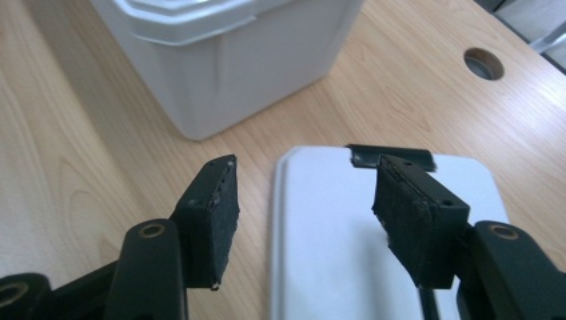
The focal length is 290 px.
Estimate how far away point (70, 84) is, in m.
0.242
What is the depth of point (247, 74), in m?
0.188
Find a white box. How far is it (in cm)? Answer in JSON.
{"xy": [224, 55], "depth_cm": 15.9}
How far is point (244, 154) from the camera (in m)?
0.240
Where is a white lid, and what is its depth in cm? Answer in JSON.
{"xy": [174, 23], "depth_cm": 11.5}
